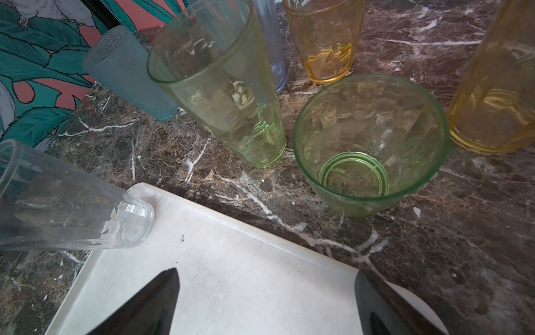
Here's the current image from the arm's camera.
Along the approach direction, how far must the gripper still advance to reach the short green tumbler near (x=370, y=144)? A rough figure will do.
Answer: 11 cm.
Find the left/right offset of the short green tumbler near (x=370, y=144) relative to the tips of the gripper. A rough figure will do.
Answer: Right: 10 cm.
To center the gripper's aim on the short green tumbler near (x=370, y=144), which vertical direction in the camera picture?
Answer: Up.
